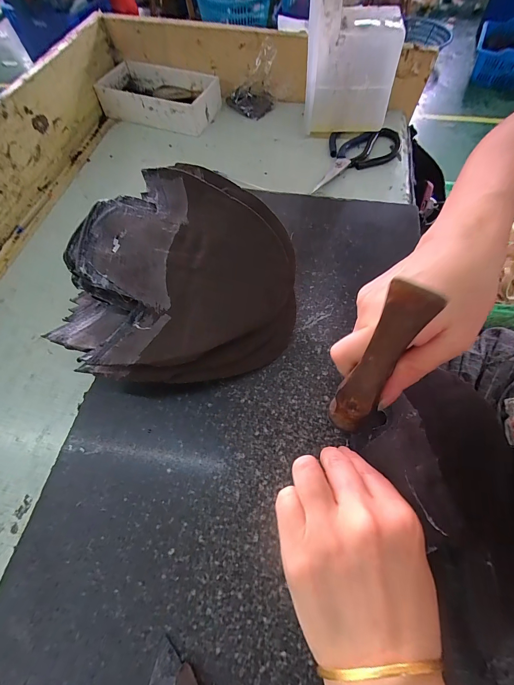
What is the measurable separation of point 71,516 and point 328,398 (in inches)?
8.67

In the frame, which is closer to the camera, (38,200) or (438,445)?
(438,445)

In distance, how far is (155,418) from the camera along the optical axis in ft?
0.859

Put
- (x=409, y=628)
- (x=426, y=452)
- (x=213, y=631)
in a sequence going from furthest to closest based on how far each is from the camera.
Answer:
(x=426, y=452), (x=213, y=631), (x=409, y=628)

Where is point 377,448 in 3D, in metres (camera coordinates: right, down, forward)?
(0.095, 0.084, 0.241)

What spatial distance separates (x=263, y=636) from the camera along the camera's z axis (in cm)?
19.5

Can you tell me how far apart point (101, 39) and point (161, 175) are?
1.374ft

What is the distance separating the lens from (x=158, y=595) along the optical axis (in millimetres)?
206

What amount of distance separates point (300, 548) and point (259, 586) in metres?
0.084

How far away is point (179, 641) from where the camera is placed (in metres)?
0.194

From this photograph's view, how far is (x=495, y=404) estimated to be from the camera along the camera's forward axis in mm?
326

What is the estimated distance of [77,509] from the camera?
231 mm

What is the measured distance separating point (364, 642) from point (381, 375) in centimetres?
12.2

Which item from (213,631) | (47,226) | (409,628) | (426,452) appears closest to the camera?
(409,628)

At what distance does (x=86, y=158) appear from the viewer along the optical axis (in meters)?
0.487

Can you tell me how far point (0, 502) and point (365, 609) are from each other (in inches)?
11.66

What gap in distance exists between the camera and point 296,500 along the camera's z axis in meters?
0.169

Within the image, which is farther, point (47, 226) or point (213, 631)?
point (47, 226)

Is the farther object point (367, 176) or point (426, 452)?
point (367, 176)

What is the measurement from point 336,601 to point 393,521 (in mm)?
46

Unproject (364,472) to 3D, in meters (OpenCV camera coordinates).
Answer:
(0.069, 0.084, 0.197)

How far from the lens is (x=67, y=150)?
0.479m

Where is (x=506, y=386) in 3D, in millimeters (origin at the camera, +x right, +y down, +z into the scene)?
(270, 48, 330)
